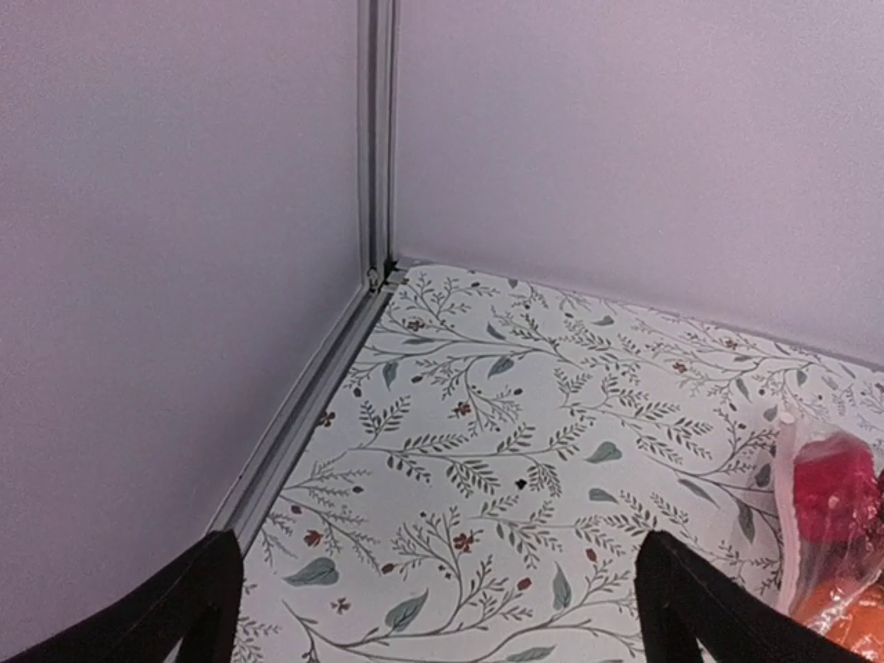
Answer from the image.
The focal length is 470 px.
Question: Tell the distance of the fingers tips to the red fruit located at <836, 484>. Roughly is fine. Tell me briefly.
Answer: The red fruit located at <836, 484> is 304 millimeters away.

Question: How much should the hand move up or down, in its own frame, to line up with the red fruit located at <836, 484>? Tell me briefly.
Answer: Go 107 millimeters down.

